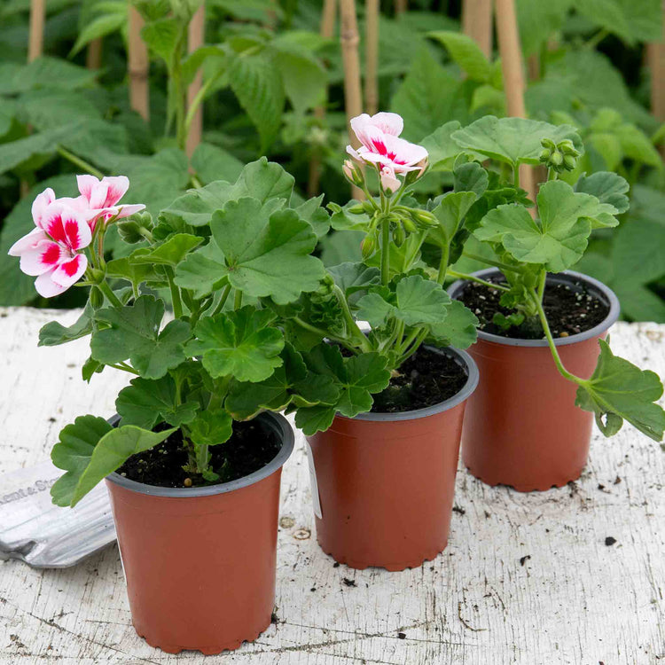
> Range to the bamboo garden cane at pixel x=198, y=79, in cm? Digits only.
146.3
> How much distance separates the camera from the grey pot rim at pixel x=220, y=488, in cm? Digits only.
80.8
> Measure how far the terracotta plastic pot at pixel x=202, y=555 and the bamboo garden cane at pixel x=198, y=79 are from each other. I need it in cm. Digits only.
73.1
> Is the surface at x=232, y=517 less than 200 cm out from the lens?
yes
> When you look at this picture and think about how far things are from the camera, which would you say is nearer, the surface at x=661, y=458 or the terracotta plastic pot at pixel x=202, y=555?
terracotta plastic pot at pixel x=202, y=555
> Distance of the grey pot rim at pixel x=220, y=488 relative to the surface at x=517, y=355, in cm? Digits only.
24.5
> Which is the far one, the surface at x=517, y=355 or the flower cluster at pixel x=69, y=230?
surface at x=517, y=355
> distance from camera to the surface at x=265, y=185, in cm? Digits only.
84.2
